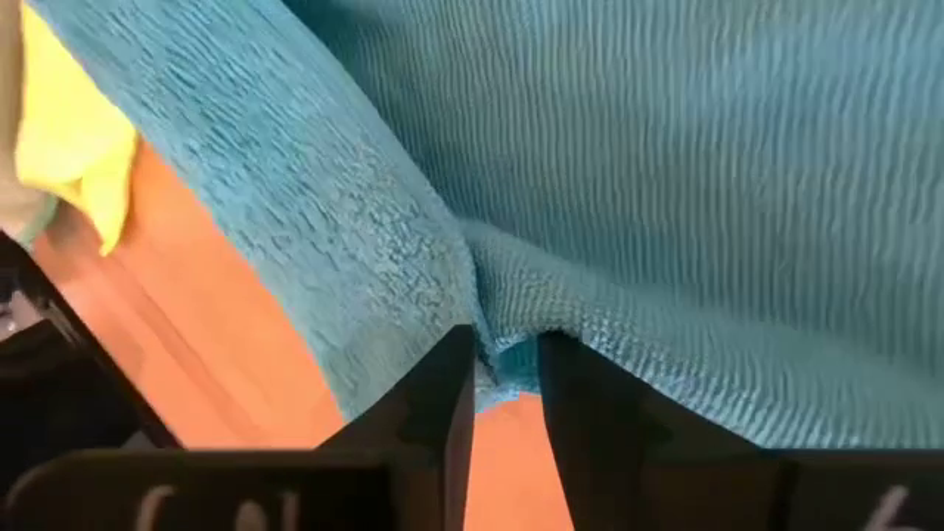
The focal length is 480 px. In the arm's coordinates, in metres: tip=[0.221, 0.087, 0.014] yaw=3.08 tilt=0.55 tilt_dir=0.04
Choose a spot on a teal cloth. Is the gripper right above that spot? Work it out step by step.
Teal cloth: at (634, 174)
Going straight down, the gripper lands at: (515, 346)
Error right in the image: about 0.017 m
Error up in the image: about 0.038 m
Image right, in the arm's axes = (cos(yaw), sin(yaw)) = (cos(3.08), sin(3.08)) = (-0.998, 0.062)
Image up, in the arm's axes = (-sin(yaw), cos(yaw)) = (-0.062, -0.998)
Move = error right * image right + error up * image up = 0.017 * (-0.998, 0.062) + 0.038 * (-0.062, -0.998) = (-0.019, -0.037) m
New position = tip + move = (0.221, 0.087) + (-0.019, -0.037) = (0.202, 0.050) m
Distance to move = sqrt((-0.019)^2 + (-0.037)^2) = 0.042 m
Lined up (within 0.02 m)? 0.042 >= 0.02, so no
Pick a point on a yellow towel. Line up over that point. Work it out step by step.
Yellow towel: at (77, 142)
Going straight down, the gripper lands at: (515, 346)
Error right in the image: about -0.201 m
Error up in the image: about 0.029 m
Image right, in the arm's axes = (cos(yaw), sin(yaw)) = (cos(3.08), sin(3.08)) = (-0.998, 0.062)
Image up, in the arm's axes = (-sin(yaw), cos(yaw)) = (-0.062, -0.998)
Move = error right * image right + error up * image up = -0.201 * (-0.998, 0.062) + 0.029 * (-0.062, -0.998) = (0.199, -0.041) m
New position = tip + move = (0.221, 0.087) + (0.199, -0.041) = (0.420, 0.046) m
Distance to move = sqrt(0.199^2 + (-0.041)^2) = 0.203 m
Lined up already (within 0.02 m)? 0.203 >= 0.02, so no
